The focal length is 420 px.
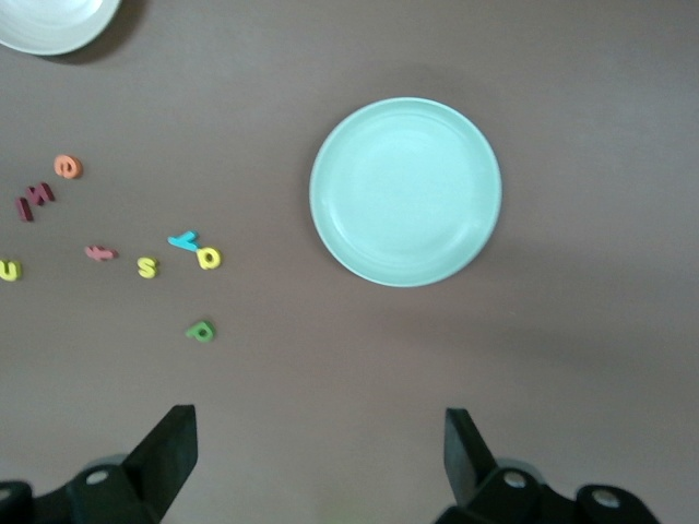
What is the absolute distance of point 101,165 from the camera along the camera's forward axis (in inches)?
19.07

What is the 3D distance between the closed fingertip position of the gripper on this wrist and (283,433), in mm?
453

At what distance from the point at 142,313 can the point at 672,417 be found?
2.232 ft

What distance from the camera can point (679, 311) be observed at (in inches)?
19.13

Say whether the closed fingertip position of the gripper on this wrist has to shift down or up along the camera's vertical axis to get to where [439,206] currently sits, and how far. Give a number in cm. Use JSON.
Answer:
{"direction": "up", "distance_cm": 12.3}

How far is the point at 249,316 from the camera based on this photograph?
52.6 centimetres

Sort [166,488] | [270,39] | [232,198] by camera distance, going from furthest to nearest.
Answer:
[232,198] → [270,39] → [166,488]

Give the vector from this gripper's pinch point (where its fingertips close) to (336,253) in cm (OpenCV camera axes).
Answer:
(-0.6, -7.1, 30.7)

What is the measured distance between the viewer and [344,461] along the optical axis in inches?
22.84

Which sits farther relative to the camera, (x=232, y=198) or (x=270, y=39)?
(x=232, y=198)

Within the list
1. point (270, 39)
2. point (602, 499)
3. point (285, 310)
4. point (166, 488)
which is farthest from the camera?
point (285, 310)

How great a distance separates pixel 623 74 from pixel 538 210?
0.154m

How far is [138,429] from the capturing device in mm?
590

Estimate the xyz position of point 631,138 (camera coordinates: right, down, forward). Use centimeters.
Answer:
(29.2, -13.2, 43.8)

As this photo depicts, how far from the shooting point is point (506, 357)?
0.517m

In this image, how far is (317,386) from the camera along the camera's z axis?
549 mm

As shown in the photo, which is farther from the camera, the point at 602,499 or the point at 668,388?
the point at 668,388

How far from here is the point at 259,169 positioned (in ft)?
1.555

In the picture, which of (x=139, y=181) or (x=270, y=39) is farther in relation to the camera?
(x=139, y=181)

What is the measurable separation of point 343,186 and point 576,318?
0.314 m

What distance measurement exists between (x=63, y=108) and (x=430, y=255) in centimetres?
44.4

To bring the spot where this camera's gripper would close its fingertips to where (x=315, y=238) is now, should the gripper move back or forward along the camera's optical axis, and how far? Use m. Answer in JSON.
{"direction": "forward", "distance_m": 0.328}

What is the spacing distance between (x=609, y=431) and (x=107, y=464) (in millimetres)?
601

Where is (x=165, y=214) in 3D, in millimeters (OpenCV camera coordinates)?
(-220, -58, 496)

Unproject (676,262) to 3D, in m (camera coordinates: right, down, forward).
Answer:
(0.365, -0.001, 0.471)

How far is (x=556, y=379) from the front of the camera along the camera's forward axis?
0.521 metres

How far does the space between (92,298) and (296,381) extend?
0.281 meters
